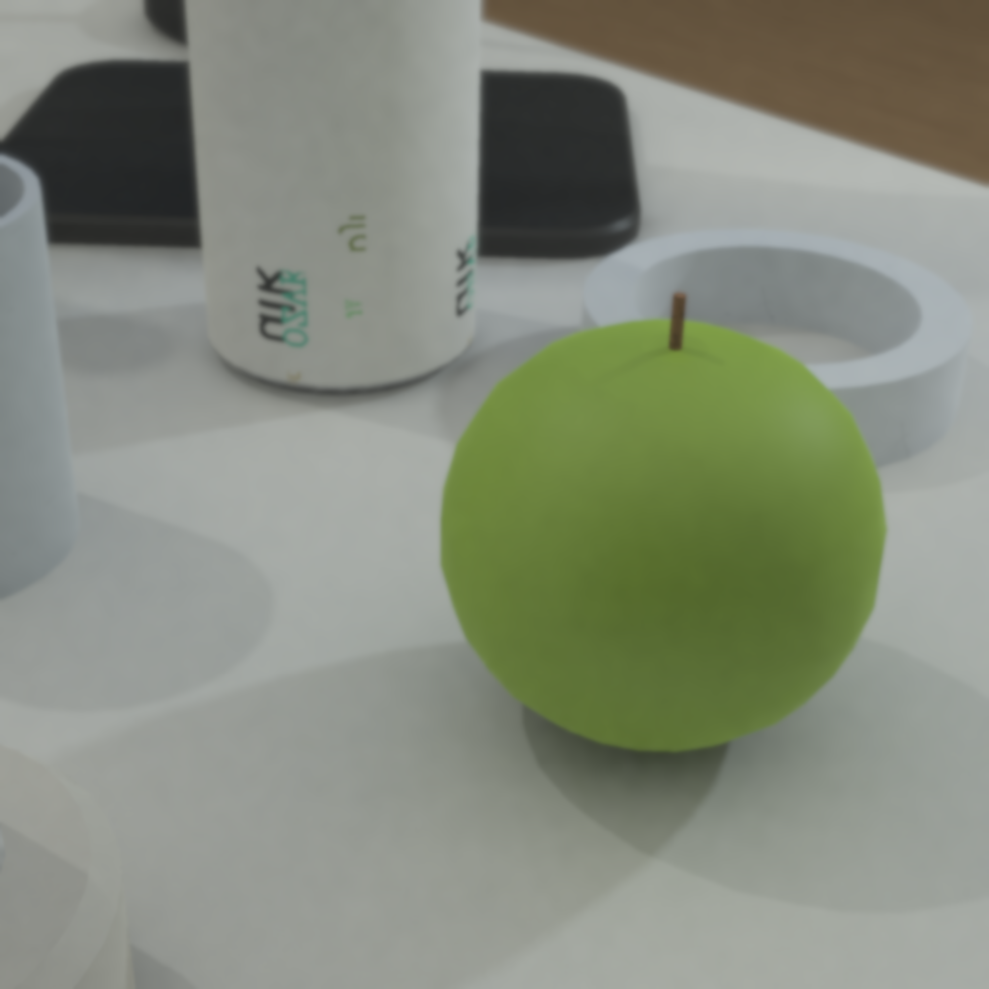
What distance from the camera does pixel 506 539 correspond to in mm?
294

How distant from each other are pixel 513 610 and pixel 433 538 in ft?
0.323

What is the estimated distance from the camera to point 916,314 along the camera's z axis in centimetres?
45.5

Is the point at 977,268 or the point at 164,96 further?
the point at 164,96

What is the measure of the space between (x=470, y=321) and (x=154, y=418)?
0.089m

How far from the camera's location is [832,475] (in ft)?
0.962

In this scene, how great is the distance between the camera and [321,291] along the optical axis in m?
0.432

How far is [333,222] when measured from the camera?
16.65 inches

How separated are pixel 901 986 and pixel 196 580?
17.4 cm

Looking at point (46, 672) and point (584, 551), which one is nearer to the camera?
point (584, 551)

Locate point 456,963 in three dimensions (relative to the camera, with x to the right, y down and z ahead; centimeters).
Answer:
(-0.6, 7.7, 27.9)

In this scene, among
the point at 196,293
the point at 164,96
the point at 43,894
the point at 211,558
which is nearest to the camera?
the point at 43,894

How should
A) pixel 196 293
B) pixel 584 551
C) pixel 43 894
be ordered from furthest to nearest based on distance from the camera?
pixel 196 293 → pixel 584 551 → pixel 43 894

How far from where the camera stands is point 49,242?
1.757ft

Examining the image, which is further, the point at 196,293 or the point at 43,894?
the point at 196,293

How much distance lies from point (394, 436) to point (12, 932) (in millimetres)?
215

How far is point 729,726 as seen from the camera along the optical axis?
30.2cm

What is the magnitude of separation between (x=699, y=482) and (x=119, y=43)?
0.520 meters

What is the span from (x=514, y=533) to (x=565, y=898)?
63mm

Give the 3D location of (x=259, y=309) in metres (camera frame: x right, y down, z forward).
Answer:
(-0.060, -0.048, 0.440)

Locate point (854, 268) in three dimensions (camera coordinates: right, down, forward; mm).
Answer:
(100, -63, 477)

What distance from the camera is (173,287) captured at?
1.673 ft

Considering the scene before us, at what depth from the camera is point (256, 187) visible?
423 millimetres
